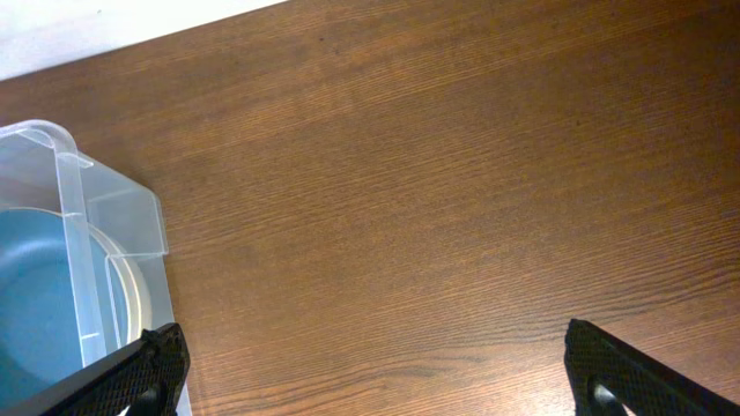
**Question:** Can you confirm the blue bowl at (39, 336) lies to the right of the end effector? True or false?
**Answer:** false

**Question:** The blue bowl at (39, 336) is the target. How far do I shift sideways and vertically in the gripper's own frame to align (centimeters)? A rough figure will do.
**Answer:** left by 30 cm, down by 18 cm

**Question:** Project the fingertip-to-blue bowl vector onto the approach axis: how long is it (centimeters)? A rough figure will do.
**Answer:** 18 cm

